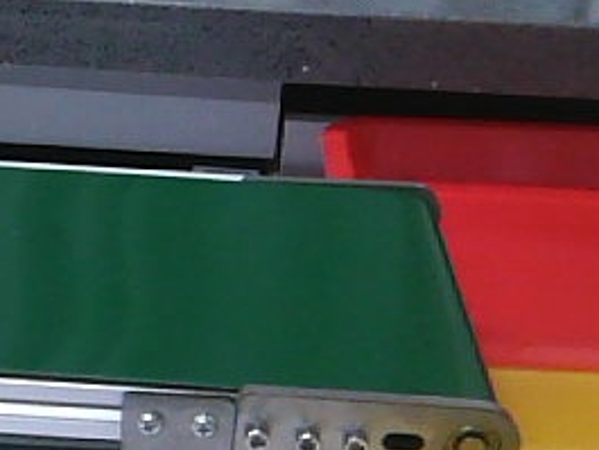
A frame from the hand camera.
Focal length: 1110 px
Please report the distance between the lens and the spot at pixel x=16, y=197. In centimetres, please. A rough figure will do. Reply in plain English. 42 cm or so.
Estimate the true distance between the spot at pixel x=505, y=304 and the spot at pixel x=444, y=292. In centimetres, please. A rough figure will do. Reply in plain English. Just about 14 cm.
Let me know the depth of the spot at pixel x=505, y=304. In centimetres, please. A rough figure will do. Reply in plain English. About 52 cm from the camera.
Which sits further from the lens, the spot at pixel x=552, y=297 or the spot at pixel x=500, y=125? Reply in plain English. That would be the spot at pixel x=500, y=125.
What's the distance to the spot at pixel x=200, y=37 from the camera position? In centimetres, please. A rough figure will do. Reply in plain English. Somewhere near 60 cm.
